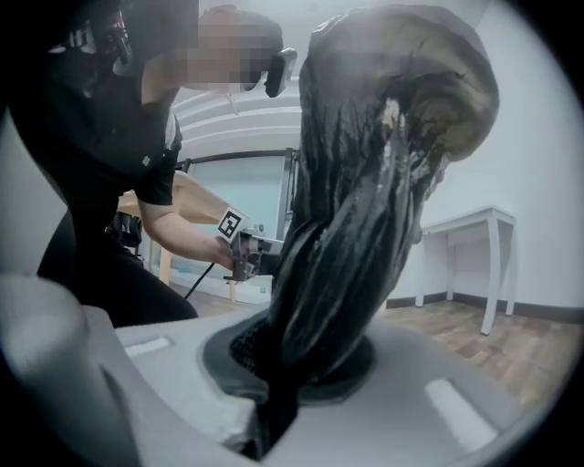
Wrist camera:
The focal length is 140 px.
From the camera, how far is point 293,180? Roughly is fine. -> about 1.7 meters
depth from camera for point 268,222
Roughly is fine. -> about 1.6 meters
Checking: how far is point 221,304 from my camera right now? Roughly is fine. -> about 1.0 meters
Out of point 240,298 and point 265,150, which is closer in? -> point 240,298
Could you figure out which of point 186,236 and point 272,150 is farther away? -> point 272,150
Estimate how far point 186,236 lies from point 221,304 in the physical scene. Roughly is fine. -> about 1.0 meters
